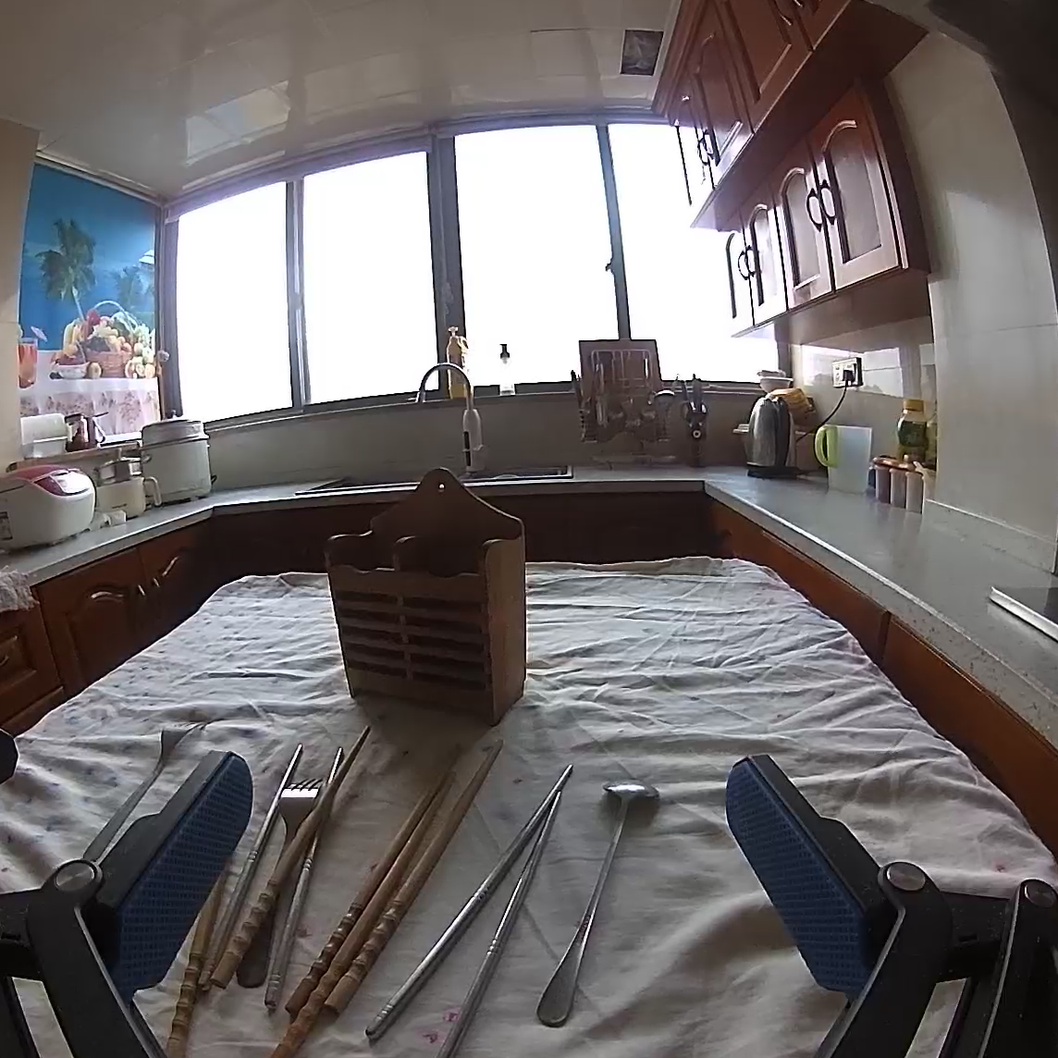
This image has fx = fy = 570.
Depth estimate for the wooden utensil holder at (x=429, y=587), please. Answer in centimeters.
41.5 cm
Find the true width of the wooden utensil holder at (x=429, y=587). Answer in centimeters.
15.7 cm
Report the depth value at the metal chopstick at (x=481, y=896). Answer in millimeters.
255 mm
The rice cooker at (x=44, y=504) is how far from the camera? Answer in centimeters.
113.8 cm
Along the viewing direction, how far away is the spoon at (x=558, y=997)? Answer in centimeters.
19.2 cm
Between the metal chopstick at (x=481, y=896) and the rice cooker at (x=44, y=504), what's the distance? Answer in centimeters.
148.7 cm
